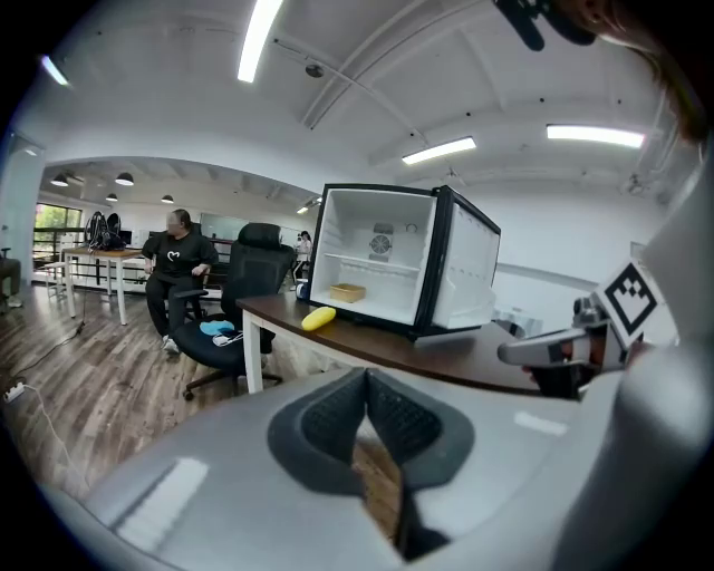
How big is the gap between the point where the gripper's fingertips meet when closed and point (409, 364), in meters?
0.322

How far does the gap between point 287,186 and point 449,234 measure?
327.3cm

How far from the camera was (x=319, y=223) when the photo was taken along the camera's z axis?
1.928ft

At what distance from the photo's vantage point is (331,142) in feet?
9.170

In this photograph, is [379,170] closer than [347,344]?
No

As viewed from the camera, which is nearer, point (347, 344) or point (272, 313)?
point (347, 344)

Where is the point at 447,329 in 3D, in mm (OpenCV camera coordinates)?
(287, 148, 508)

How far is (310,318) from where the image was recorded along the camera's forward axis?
47.0 cm

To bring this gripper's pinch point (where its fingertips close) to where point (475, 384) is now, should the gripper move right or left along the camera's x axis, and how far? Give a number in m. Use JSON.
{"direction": "right", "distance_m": 0.264}

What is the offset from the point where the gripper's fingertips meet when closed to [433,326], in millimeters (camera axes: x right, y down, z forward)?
(221, 77, 386)

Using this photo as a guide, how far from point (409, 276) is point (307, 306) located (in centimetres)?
46.1

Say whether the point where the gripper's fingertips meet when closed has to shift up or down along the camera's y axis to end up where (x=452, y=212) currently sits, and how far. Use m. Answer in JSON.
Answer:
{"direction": "up", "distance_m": 0.270}

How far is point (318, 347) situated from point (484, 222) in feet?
2.419

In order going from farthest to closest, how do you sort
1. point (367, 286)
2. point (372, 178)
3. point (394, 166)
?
1. point (372, 178)
2. point (394, 166)
3. point (367, 286)

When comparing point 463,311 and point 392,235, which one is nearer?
point 463,311

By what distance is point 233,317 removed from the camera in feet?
3.304

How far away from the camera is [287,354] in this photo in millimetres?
1505

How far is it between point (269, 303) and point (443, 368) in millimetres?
638

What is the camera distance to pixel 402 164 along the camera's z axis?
10.088 feet

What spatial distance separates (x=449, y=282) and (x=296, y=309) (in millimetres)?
538

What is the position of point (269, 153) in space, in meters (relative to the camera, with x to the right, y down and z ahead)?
(-1.539, -2.230, 2.212)

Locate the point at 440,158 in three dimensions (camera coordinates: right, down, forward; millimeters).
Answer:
(1491, -2364, 2547)

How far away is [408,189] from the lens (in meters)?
0.500

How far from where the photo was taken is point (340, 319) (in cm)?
59.9

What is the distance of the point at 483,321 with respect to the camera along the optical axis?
1.881 feet

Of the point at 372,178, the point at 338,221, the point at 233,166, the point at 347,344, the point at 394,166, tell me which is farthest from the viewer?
the point at 372,178

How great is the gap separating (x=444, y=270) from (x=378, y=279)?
1.109ft
